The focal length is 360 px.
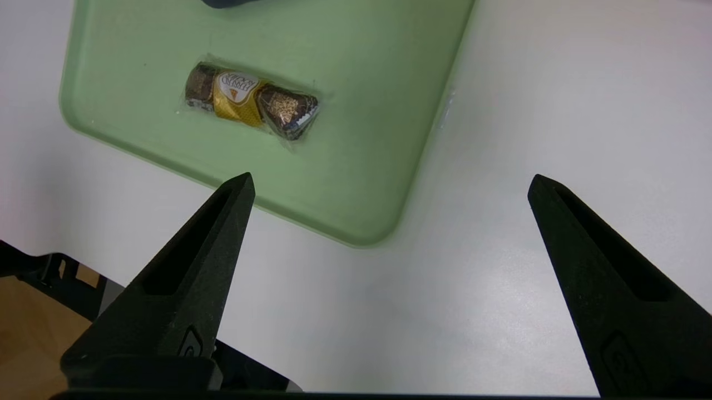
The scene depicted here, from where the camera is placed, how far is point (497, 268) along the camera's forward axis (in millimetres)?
269

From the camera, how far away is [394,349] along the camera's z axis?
296 millimetres

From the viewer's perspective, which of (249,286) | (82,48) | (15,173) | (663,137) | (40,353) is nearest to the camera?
(663,137)

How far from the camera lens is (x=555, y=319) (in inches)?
10.18

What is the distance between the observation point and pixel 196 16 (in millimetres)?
330

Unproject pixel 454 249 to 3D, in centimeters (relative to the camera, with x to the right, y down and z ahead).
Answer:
(7.3, 3.6, 27.7)

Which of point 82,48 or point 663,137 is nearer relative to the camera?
point 663,137

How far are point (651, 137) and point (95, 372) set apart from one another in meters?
0.303

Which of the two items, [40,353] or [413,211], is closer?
[413,211]

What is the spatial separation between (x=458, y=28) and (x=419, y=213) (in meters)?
0.141

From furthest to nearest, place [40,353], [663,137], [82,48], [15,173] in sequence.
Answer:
[40,353] → [15,173] → [82,48] → [663,137]

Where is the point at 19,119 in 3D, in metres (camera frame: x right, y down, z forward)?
(-0.388, -0.095, 0.409)

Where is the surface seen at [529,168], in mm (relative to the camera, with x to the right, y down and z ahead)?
(123, -24, 258)

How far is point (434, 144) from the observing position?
0.277m

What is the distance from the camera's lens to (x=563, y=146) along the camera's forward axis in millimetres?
251

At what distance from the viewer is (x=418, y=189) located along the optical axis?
0.927ft

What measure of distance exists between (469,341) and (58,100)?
1.518 ft

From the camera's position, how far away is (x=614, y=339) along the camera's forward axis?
0.250 feet

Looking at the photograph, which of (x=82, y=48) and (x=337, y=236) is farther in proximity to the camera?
(x=82, y=48)

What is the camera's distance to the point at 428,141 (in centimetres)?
27.7

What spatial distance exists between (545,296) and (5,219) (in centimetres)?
58.4

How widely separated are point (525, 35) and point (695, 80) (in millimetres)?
107

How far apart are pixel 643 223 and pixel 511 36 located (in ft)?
0.514
